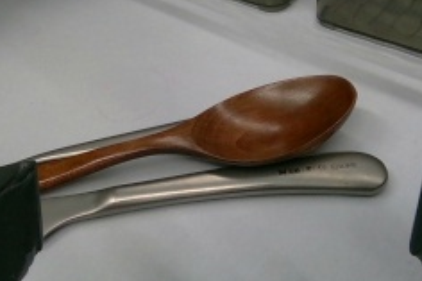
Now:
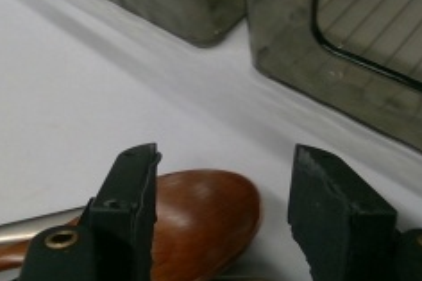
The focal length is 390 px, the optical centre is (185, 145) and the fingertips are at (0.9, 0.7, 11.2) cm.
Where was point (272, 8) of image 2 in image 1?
out of view
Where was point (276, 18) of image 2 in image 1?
out of view
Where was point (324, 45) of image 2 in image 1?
out of view
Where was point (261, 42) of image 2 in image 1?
out of view
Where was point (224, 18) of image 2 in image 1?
out of view
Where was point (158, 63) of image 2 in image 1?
[234, 24]
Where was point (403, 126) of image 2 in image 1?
out of view
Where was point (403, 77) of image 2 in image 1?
out of view
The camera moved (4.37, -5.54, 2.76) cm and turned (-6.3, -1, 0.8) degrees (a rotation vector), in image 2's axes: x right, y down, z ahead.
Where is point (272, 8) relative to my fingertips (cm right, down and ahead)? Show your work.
Match in image 1: out of view, so can't triangulate
Estimated depth ≈ 13.5 cm
Right of the camera = (x − centre x) × depth / focal length = (272 − 185) × 13.5 / 390 = 3.0 cm
Down from the camera = (y − centre y) × depth / focal length = (8 − 145) × 13.5 / 390 = -4.7 cm
Offset = (right, down, depth) − fingertips = (3.0, -4.7, 13.5) − (0.9, 0.7, 11.2) = (2.1, -5.4, 2.3) cm
Between the fingers? no
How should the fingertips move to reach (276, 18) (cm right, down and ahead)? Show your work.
Match in image 1: out of view, so can't triangulate
Estimated depth ≈ 13.7 cm
Right of the camera = (x − centre x) × depth / focal length = (276 − 185) × 13.7 / 390 = 3.2 cm
Down from the camera = (y − centre y) × depth / focal length = (18 − 145) × 13.7 / 390 = -4.5 cm
Offset = (right, down, depth) − fingertips = (3.2, -4.5, 13.7) − (0.9, 0.7, 11.2) = (2.3, -5.2, 2.5) cm
Between the fingers? no
